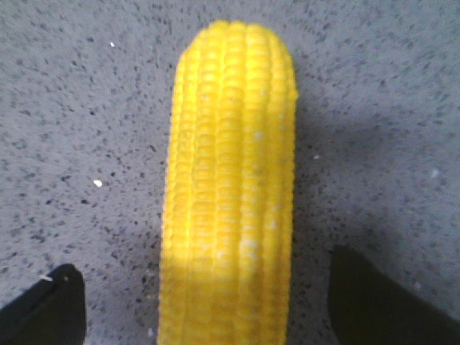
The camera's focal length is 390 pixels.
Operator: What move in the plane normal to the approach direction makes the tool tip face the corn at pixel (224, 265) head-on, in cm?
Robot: The offset is 0.4cm to the right and 0.1cm up.
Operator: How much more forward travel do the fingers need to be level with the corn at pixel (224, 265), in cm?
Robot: 1.2cm or so.
